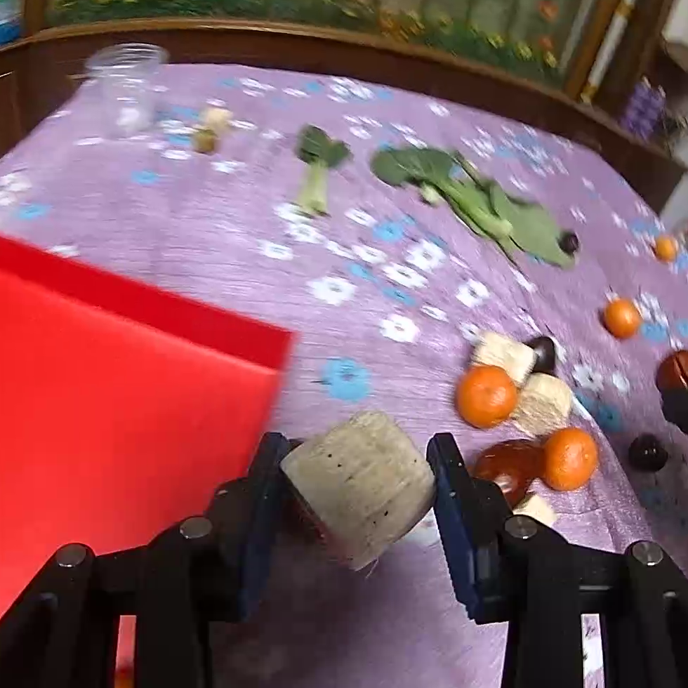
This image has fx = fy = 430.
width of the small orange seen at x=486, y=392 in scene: 3 centimeters
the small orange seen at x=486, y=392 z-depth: 21 centimeters
